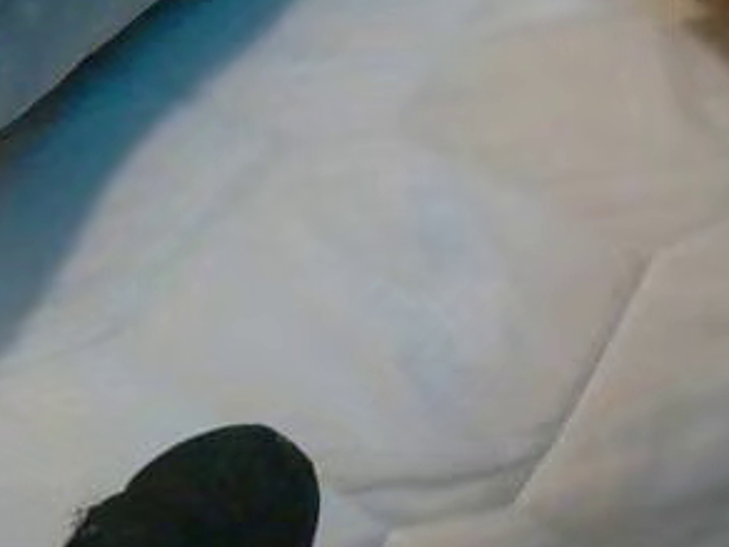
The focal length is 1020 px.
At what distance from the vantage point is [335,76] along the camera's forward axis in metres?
0.329

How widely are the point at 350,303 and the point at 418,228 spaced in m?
0.030

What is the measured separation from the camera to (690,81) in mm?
318

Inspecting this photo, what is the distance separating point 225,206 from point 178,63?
0.057 m

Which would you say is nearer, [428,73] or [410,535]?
[410,535]

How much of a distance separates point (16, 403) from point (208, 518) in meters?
0.212

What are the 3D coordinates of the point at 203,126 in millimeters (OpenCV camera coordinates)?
(-46, -43, 322)

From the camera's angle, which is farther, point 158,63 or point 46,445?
point 158,63

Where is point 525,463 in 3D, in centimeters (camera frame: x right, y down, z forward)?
(4.5, 5.3, 27.8)

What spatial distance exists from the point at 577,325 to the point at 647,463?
0.045m

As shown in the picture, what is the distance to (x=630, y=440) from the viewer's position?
28.2 cm

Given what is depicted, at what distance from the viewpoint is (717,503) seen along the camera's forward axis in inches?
11.45

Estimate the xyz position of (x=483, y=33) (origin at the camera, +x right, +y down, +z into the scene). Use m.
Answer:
(0.039, -0.076, 0.334)

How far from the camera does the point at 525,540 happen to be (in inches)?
11.00

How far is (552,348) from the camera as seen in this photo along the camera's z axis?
284 millimetres

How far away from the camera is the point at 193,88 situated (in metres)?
0.330

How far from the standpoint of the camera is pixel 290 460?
0.319 ft

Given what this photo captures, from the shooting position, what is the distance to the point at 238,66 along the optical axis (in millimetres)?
334

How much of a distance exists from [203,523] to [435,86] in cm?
25.9

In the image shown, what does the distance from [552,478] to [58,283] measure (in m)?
0.145

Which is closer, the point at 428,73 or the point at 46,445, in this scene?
the point at 46,445
